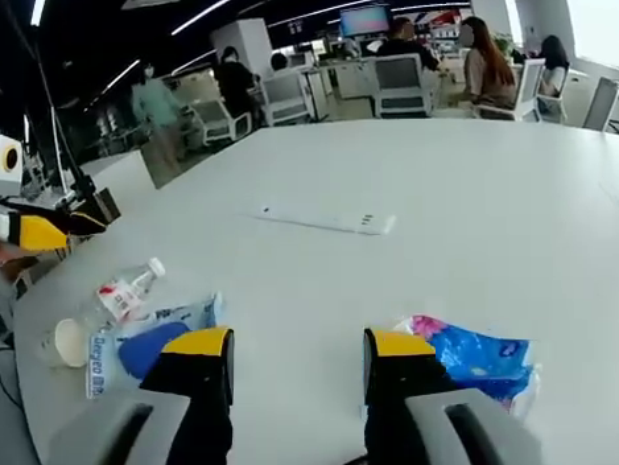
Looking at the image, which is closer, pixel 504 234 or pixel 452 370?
pixel 452 370

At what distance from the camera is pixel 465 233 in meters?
0.34

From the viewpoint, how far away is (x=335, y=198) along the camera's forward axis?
50.4 cm

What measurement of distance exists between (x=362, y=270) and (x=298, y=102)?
2.87 metres

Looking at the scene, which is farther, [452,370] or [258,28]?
[258,28]

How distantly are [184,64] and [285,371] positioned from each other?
242.18 inches

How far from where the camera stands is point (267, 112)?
285.6cm

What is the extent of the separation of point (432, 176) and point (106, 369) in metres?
0.62

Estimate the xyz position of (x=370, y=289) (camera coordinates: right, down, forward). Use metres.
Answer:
(0.071, 0.067, 0.314)

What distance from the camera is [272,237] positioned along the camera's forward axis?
1.476ft

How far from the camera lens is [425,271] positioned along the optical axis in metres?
0.31

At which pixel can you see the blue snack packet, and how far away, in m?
(475, 358), 0.199 m

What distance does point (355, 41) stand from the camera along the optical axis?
2.77m

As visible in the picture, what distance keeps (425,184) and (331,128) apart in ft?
1.73

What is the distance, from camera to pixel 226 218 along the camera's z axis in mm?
537

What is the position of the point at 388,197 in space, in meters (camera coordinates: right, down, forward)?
(0.138, -0.059, 0.468)

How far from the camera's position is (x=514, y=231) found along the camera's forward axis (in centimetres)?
31.5

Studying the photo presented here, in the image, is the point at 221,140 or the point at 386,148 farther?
the point at 221,140
